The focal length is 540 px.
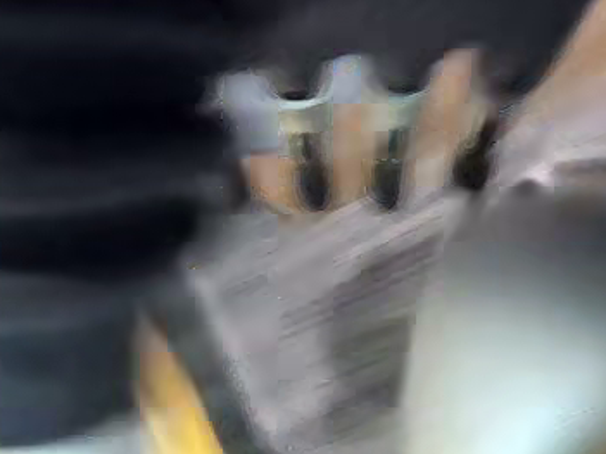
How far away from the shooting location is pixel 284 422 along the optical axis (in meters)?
0.59

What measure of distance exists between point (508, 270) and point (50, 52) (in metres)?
0.07

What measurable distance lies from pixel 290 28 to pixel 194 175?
2.6 centimetres

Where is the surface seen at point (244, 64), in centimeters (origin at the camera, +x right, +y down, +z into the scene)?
(-0.9, -2.4, 8.5)

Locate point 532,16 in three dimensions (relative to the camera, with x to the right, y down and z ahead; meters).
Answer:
(0.034, -0.031, 0.085)

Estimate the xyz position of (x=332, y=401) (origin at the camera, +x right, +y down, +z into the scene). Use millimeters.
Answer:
(32, 191, 578)

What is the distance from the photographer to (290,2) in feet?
0.26

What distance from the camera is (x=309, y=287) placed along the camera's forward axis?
614 millimetres

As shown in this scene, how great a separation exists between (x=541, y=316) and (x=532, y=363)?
0.02m

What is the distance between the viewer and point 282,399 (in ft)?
1.95

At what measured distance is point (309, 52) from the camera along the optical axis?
0.09 metres

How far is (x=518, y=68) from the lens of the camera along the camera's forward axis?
0.10 metres

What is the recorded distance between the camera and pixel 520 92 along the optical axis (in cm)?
10.7

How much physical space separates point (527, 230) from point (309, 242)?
539 mm

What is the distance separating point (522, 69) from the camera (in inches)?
3.81

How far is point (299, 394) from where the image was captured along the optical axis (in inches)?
23.23
